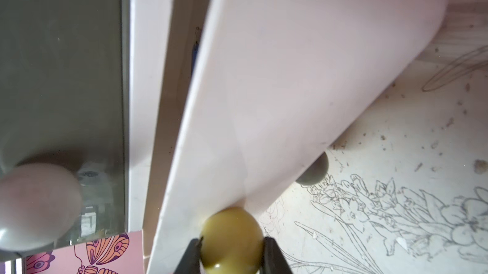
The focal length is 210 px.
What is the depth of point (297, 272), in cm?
20.6
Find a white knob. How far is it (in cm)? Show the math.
Pixel: (27, 206)
Opposite edges: (6, 173), (53, 242)
Size in pixels = √((53 - 6)² + (242 - 173)²) = 83 px
Real size ≈ 2.8 cm
Distance = focal length × real size / size in pixels = 210 × 2.8 / 83 = 7.1 cm
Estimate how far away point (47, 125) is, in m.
0.07
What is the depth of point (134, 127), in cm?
8.2
